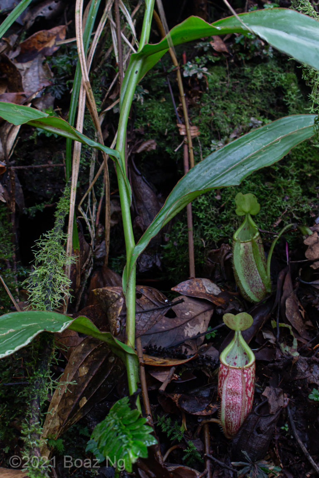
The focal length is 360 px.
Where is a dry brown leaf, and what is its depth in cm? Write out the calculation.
Pixel: (85, 386)
Opposite edges: (41, 453), (106, 345)
Size in the image = sqrt((106 - 41)^2 + (453 - 345)^2) = 126 px
Actual size: about 10.3 cm
Depth = focal length * actual size / size in the image = 360 * 10.3 / 126 = 29.4 cm
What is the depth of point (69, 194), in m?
0.377
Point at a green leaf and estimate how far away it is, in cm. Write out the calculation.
Pixel: (230, 167)
Opposite edges: (126, 275), (313, 115)
Size in the image = sqrt((313 - 126)^2 + (275 - 115)^2) = 246 px
Actual size: about 22.4 cm
Depth = focal length * actual size / size in the image = 360 * 22.4 / 246 = 32.8 cm
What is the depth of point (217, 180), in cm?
31.7
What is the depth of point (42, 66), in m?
0.475
